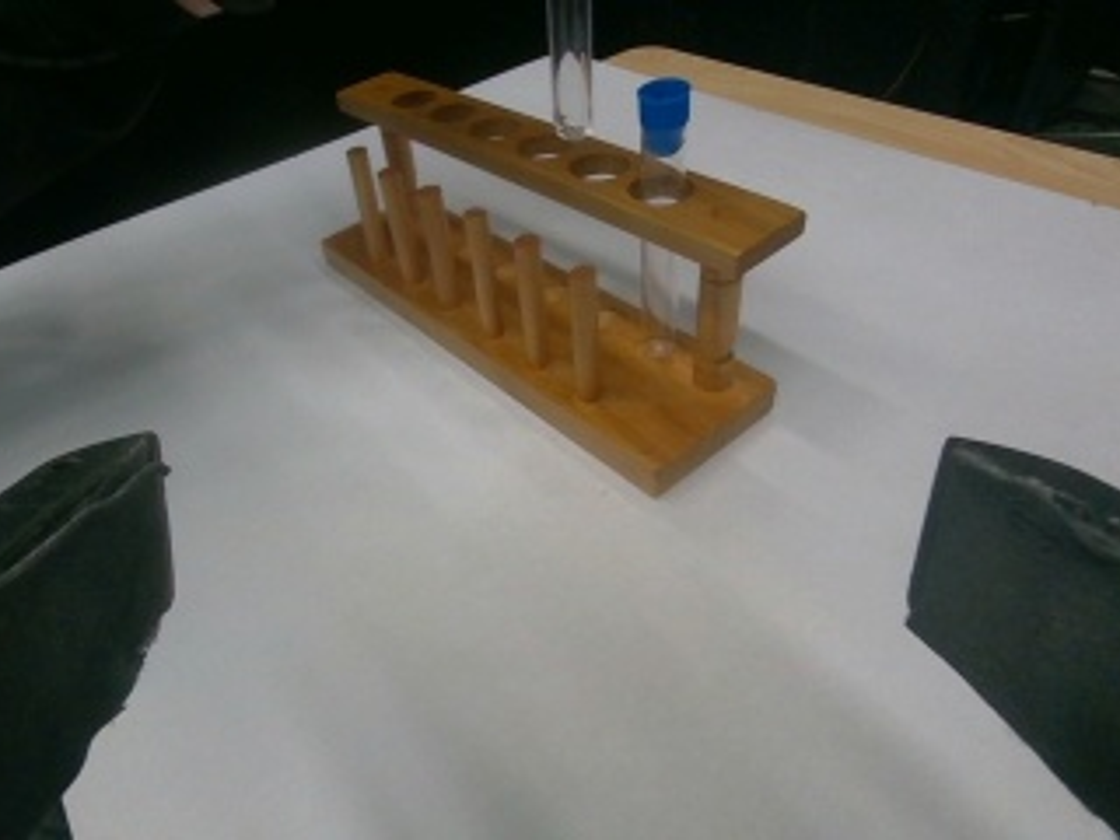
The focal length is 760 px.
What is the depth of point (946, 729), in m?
0.20
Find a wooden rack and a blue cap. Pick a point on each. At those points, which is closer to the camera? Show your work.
Wooden rack: pixel (540, 348), depth ≈ 30.4 cm
Blue cap: pixel (666, 92), depth ≈ 23.5 cm
Compare the depths: 23.5 < 30.4
Closer to the camera: blue cap
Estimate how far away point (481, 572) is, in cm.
25.9
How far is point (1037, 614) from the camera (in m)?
0.07
